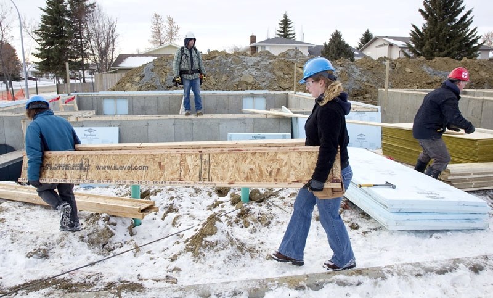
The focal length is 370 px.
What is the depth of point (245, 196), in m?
5.613
